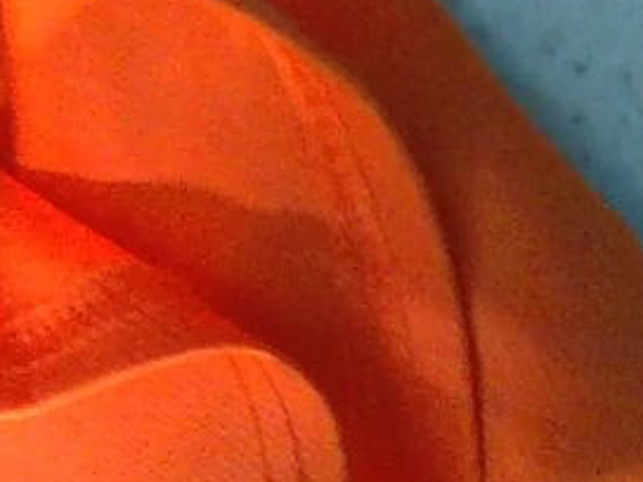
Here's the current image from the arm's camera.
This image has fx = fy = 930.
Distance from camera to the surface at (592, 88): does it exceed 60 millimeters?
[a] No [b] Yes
b
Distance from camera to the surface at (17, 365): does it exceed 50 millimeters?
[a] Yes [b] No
a
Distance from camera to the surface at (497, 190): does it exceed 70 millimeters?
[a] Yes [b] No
a
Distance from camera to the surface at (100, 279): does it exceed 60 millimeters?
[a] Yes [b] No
a
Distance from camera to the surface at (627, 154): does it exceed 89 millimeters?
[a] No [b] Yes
b
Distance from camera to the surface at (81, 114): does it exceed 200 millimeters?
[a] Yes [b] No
b
